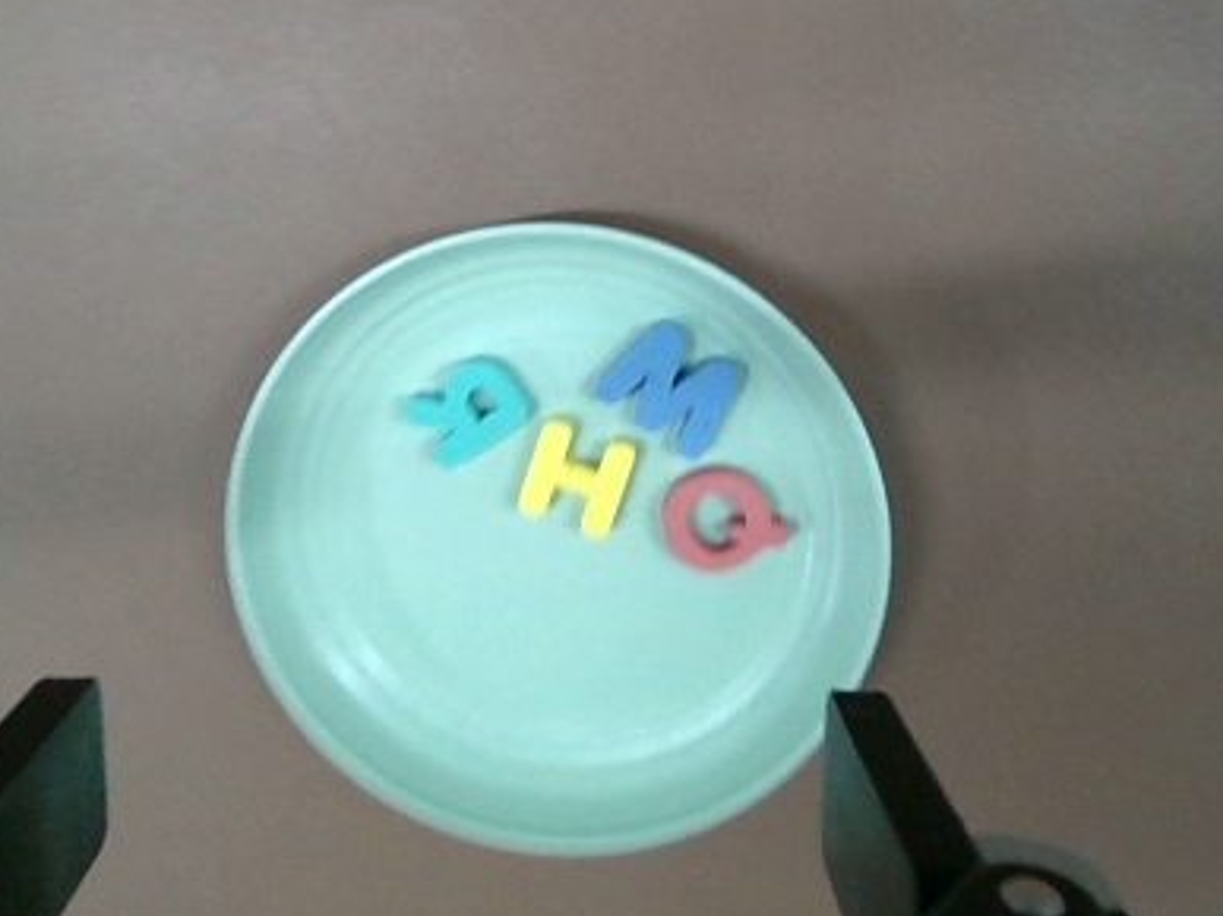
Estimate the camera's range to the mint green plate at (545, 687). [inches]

About 15.6 in from the camera.

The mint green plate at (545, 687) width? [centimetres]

19.9 cm or so.

